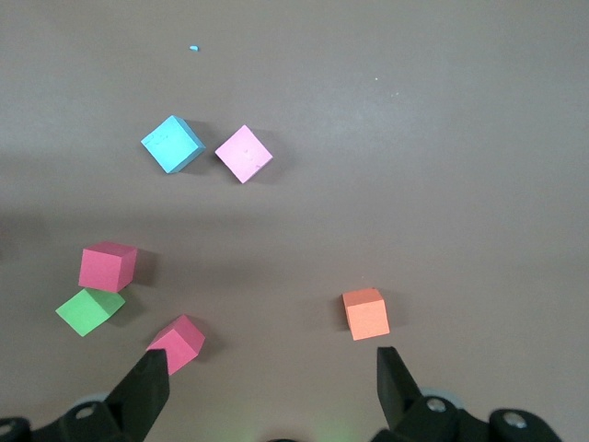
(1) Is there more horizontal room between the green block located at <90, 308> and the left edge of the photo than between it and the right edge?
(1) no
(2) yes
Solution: (1)
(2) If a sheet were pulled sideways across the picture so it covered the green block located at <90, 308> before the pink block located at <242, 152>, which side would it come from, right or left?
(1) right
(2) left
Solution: (2)
